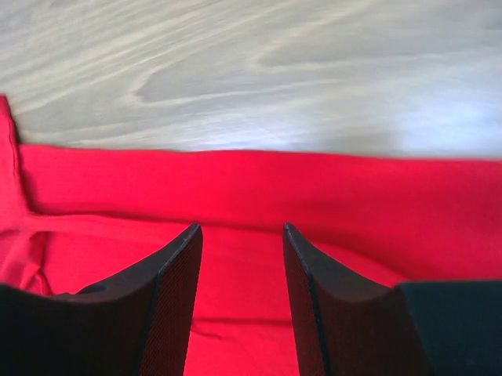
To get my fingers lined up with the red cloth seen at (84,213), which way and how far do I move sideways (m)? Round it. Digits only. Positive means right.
-0.15
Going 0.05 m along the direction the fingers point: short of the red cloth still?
Yes
